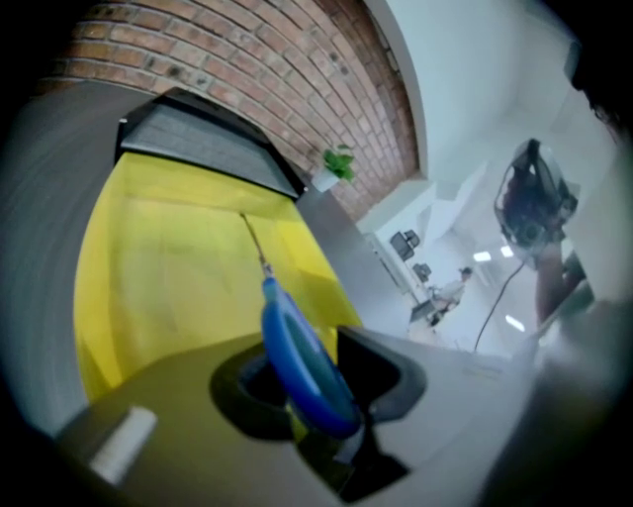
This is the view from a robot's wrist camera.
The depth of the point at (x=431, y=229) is 239.3 cm.
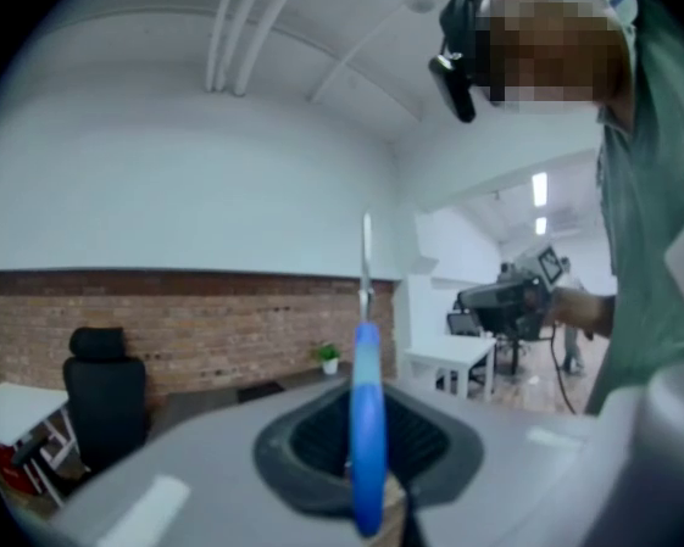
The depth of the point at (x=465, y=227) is 294.1 cm.
